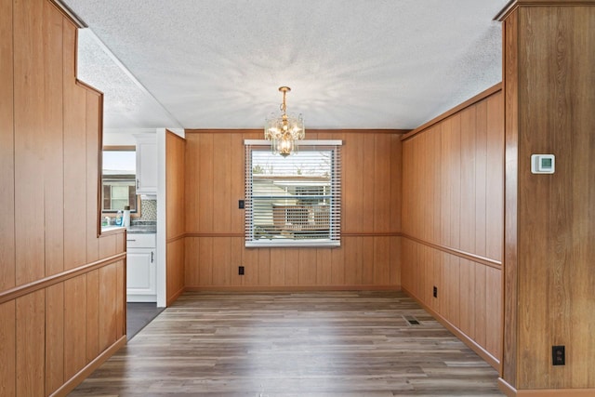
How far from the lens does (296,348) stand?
2748 millimetres

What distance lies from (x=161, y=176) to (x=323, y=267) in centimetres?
256

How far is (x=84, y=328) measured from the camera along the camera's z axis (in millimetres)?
2266

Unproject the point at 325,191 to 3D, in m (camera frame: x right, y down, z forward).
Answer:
(0.42, -0.10, 4.55)

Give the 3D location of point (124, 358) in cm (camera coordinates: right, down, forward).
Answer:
(-148, 136, 259)

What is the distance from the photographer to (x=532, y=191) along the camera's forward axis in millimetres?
1989

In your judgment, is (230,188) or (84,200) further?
(230,188)

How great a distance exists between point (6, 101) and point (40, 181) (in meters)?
0.48

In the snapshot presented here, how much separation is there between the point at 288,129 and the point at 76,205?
1.86 m

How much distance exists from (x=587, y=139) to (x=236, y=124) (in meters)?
3.64

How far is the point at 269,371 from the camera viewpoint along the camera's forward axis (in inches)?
94.1

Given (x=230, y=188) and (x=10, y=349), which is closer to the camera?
(x=10, y=349)

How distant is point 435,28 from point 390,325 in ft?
9.16

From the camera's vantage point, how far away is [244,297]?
4188 mm

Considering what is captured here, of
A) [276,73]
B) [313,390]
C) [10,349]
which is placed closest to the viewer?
[10,349]

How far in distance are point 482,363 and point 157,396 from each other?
8.32 ft

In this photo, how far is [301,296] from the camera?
4234mm

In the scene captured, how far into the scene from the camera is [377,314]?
11.7 ft

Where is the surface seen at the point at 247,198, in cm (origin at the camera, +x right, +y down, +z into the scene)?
(-74, 0, 451)

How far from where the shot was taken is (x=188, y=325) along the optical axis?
3.25 metres

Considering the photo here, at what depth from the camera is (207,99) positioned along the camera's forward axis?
3412mm

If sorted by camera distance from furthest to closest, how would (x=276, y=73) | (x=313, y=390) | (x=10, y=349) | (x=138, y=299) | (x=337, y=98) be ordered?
(x=138, y=299) > (x=337, y=98) > (x=276, y=73) > (x=313, y=390) > (x=10, y=349)

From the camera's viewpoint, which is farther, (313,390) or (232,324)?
(232,324)
